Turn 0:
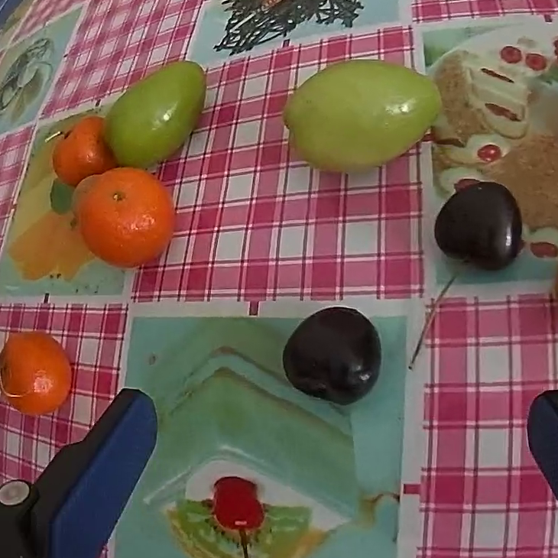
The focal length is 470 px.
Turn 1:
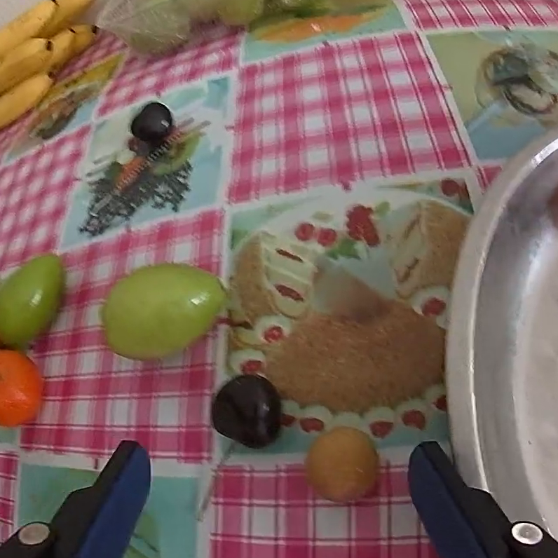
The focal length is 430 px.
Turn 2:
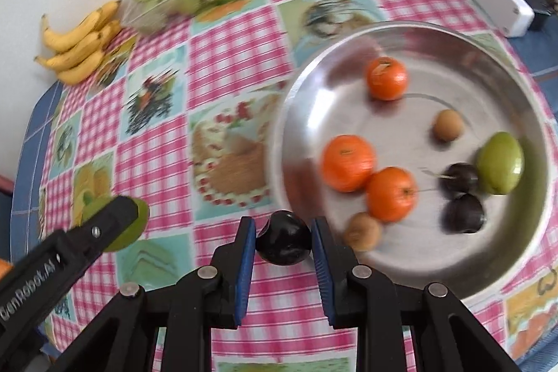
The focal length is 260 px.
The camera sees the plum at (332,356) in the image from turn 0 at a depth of fourteen centimetres.
